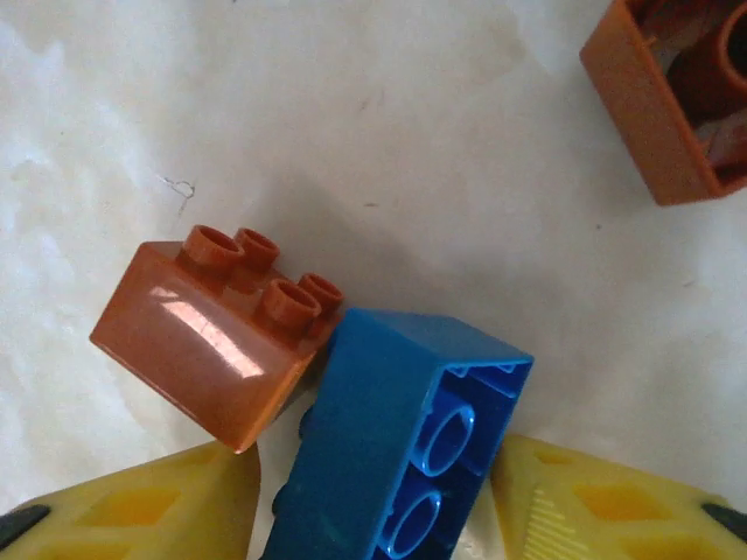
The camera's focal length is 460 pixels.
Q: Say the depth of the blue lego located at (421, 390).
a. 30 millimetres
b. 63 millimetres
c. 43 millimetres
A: b. 63 millimetres
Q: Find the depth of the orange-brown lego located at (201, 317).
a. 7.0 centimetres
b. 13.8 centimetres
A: a. 7.0 centimetres
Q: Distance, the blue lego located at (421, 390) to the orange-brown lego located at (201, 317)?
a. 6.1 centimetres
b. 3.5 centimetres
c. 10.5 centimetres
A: b. 3.5 centimetres
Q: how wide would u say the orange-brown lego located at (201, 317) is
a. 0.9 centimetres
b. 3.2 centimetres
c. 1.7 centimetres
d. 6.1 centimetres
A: b. 3.2 centimetres
